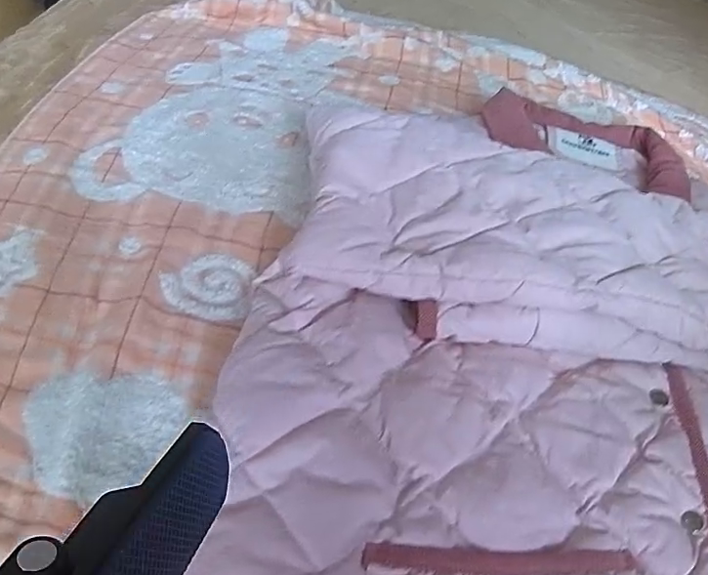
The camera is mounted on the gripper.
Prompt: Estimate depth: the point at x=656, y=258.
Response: about 0.404 meters

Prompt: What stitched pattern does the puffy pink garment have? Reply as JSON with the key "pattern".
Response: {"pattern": "diamond quilting"}

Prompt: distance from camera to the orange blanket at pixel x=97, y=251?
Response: about 0.415 meters

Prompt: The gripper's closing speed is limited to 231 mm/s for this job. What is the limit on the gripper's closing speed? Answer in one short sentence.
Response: The gripper's closing speed is limited to 231 mm/s.

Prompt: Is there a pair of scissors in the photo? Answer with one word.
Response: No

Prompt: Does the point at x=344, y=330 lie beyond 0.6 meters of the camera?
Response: no

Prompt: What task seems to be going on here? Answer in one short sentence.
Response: The gripper seems to be folding or handling a piece of clothing.

